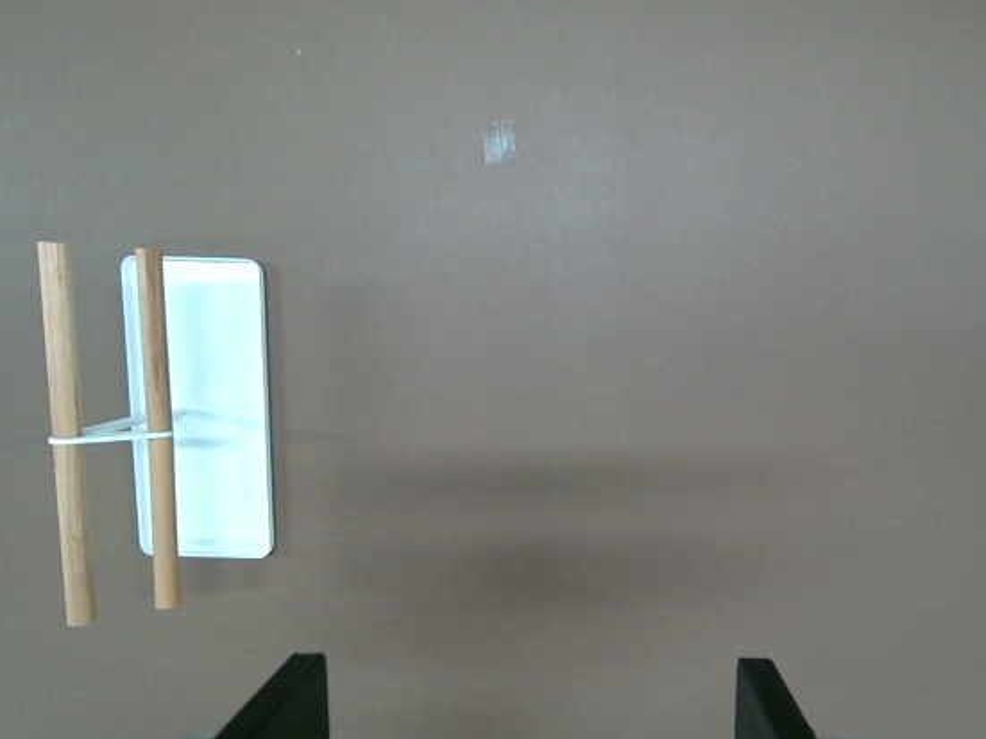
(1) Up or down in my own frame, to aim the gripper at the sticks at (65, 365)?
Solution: up
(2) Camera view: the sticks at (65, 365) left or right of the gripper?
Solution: left
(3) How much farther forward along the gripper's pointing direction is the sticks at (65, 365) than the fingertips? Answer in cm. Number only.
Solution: 25.9
